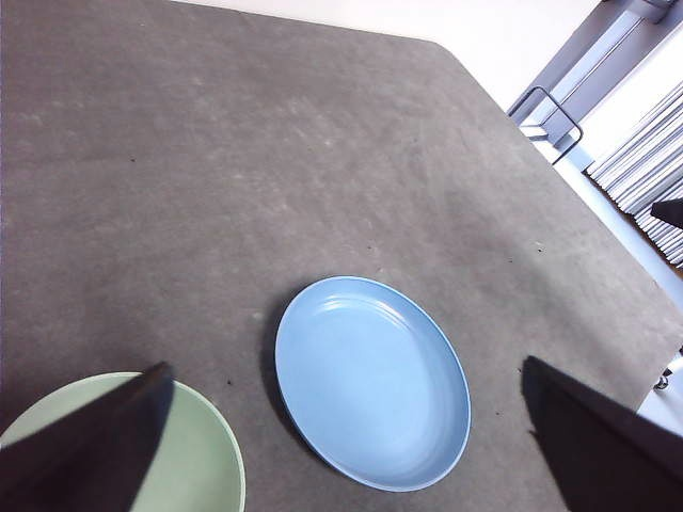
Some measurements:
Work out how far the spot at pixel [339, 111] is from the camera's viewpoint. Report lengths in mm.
roughly 717 mm

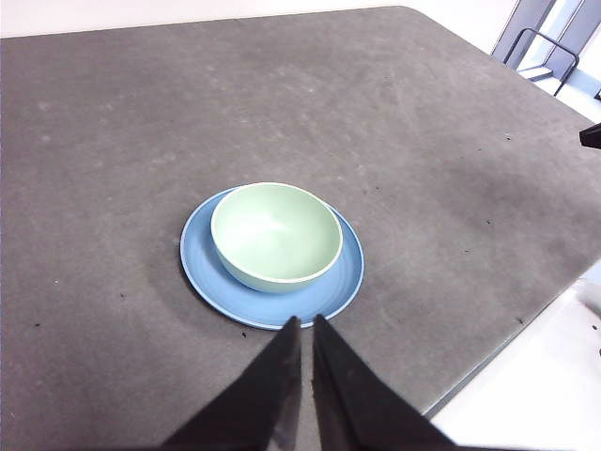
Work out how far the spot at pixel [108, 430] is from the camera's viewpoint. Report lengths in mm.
roughly 335 mm

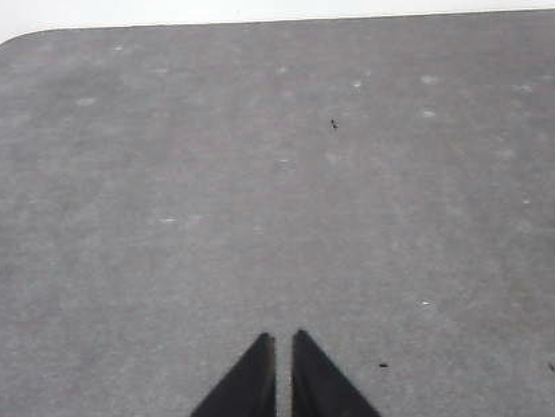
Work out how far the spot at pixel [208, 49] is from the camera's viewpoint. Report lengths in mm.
roughly 636 mm

